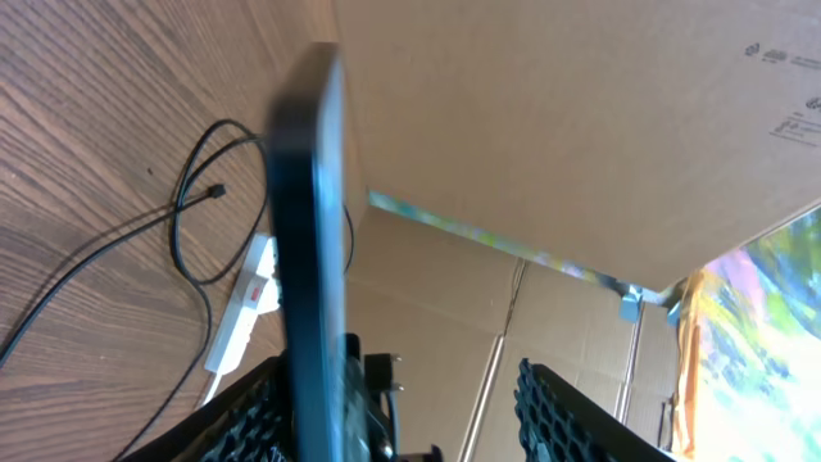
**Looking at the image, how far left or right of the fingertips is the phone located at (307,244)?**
Left: 1.5 centimeters

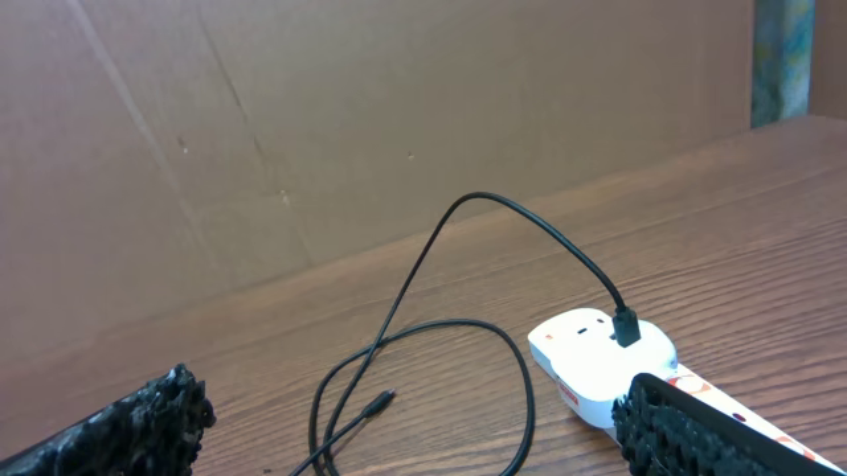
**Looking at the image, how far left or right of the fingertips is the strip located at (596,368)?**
Right: 10.6 centimeters

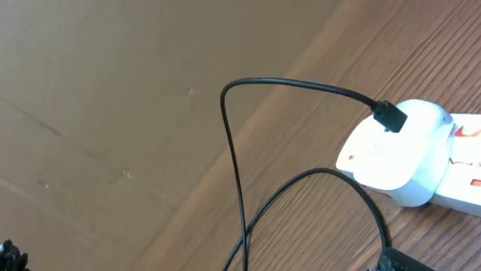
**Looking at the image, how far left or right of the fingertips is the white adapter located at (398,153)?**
Right: 13.1 centimeters

